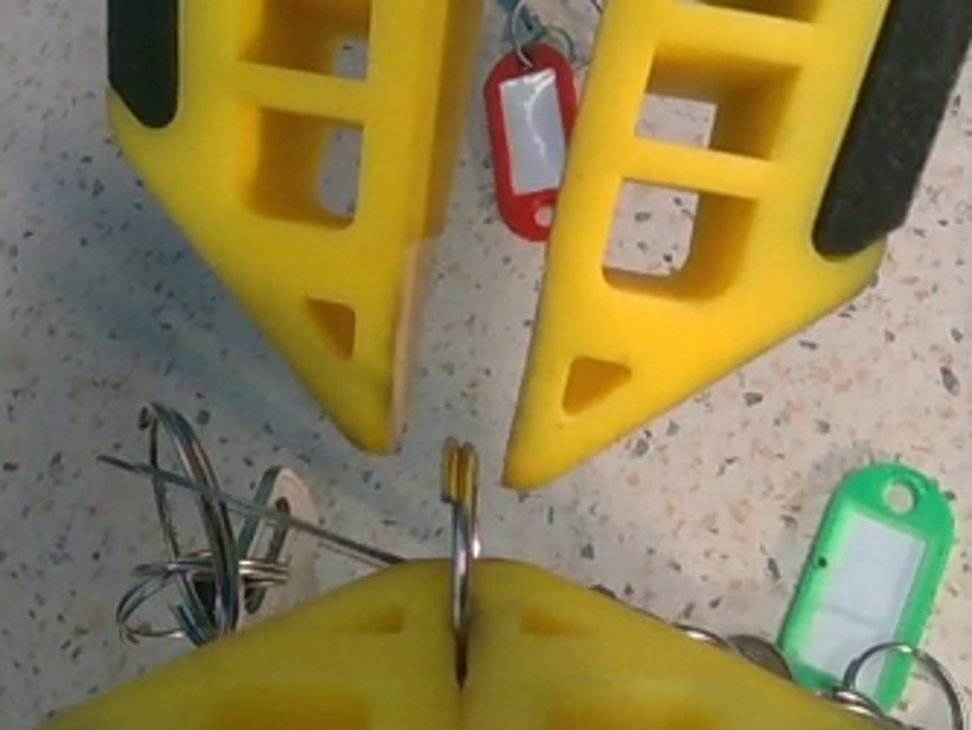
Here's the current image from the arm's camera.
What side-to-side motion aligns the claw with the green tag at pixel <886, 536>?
7.9cm to the right to line up with the green tag at pixel <886, 536>.
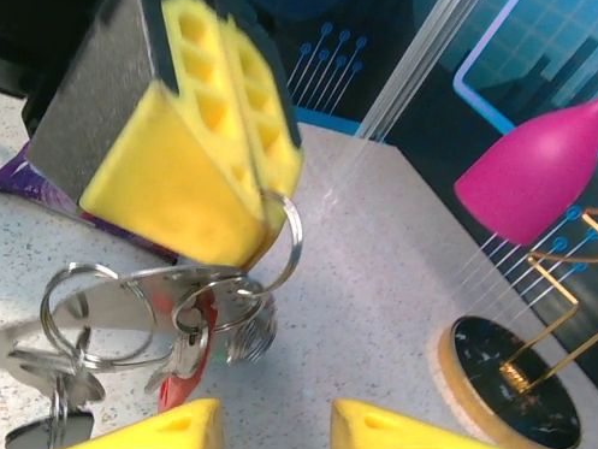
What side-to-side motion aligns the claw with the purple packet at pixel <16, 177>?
20.7cm to the left to line up with the purple packet at pixel <16, 177>.
